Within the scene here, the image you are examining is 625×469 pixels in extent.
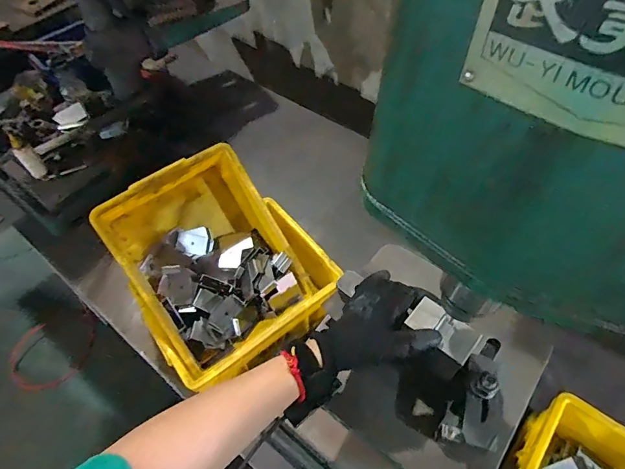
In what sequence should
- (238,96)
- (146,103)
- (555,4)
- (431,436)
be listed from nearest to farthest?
(555,4), (431,436), (146,103), (238,96)

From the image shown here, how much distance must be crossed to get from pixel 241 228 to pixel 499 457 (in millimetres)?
592

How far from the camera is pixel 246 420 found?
0.38 meters

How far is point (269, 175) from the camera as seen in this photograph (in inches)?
55.14

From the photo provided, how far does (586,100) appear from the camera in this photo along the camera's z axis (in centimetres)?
12.0

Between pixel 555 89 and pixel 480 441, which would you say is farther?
pixel 480 441

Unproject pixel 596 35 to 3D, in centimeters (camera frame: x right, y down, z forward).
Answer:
(7.5, -5.2, 11.0)

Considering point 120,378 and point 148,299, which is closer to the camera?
point 148,299

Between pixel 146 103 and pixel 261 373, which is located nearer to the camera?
pixel 261 373

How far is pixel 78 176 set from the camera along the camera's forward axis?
99.1 centimetres

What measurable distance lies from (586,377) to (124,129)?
117.8cm

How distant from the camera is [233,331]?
73.7 cm

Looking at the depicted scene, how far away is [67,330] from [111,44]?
106.3cm

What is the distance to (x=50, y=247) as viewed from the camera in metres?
0.94

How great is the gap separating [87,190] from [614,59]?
1100mm

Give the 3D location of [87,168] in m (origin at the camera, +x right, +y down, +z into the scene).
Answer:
(-0.556, -0.163, 0.996)

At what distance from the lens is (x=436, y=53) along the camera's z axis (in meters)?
0.15

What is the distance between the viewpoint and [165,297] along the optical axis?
29.02 inches

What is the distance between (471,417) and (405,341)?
0.12 m

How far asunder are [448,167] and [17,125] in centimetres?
116.6

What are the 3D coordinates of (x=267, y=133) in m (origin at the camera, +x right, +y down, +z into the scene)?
(-0.146, -0.319, 1.297)

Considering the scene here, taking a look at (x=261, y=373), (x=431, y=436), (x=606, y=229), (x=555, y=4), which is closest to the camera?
(x=555, y=4)

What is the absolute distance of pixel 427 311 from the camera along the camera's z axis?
0.45m
